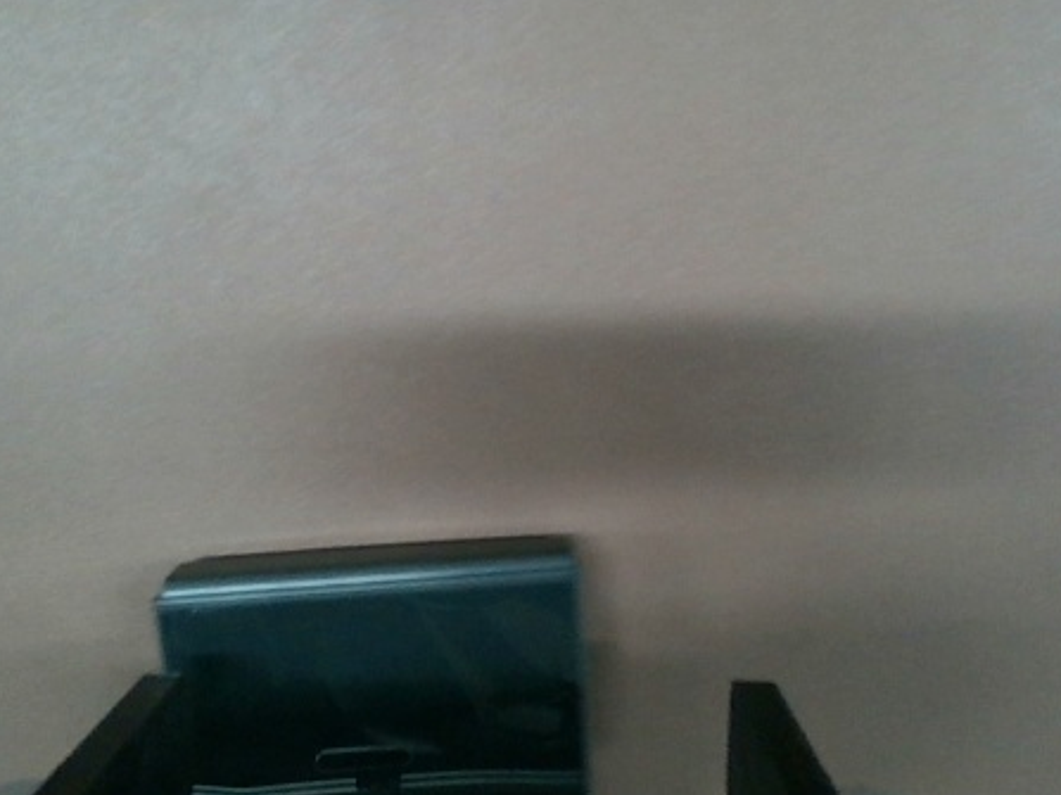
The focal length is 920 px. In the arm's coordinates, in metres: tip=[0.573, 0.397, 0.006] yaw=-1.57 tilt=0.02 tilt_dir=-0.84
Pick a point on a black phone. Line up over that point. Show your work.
Black phone: pixel (388, 722)
Where the gripper would land: (467, 703)
Offset right in the image ≈ -0.013 m
Offset up in the image ≈ 0.000 m
Image right, in the arm's axes = (cos(yaw), sin(yaw)) = (cos(-1.57), sin(-1.57)) = (0.001, -1.000)
Image up, in the arm's axes = (-sin(yaw), cos(yaw)) = (1.000, 0.001)
Move = offset right · image right + offset up · image up = -0.013 · (0.001, -1.000) + 0.000 · (1.000, 0.001) = (0.000, 0.013) m
New position = tip + move = (0.573, 0.397) + (0.000, 0.013) = (0.573, 0.410) m
Length of the move = √(0.000² + 0.013²) = 0.013 m
Lined up before moving (within 0.02 m)? 0.013 < 0.02, so yes
